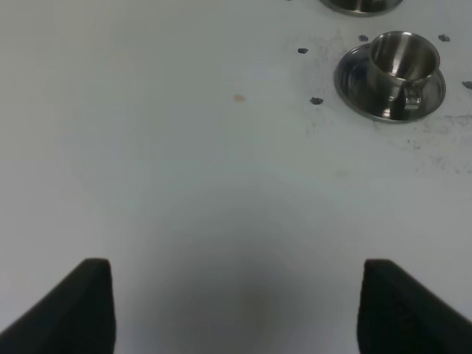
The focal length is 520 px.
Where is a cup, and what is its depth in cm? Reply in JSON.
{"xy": [404, 60], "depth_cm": 46.1}
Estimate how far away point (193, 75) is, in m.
0.48
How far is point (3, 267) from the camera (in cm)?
38.0
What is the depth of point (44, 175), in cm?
42.3
